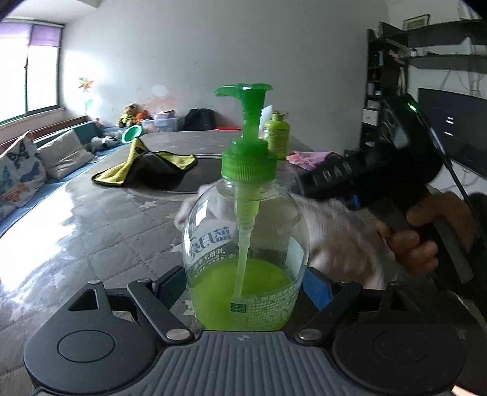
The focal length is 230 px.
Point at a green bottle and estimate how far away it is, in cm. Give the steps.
Position in the image: (276, 137)
Edges: (264, 134), (289, 136)
Span in the image = sqrt((289 - 264)^2 + (136 - 134)^2) = 25 px
True span: about 6.5 cm
Distance = focal length * true span / span in the image = 230 * 6.5 / 25 = 59.8 cm
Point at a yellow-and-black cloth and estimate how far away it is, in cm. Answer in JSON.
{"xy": [146, 171], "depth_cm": 43.7}
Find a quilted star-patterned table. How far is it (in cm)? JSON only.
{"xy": [91, 231], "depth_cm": 27.3}
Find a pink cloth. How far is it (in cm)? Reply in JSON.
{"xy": [307, 158], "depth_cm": 52.8}
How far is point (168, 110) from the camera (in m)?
2.399
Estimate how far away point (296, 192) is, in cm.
16.7
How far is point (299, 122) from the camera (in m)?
2.544
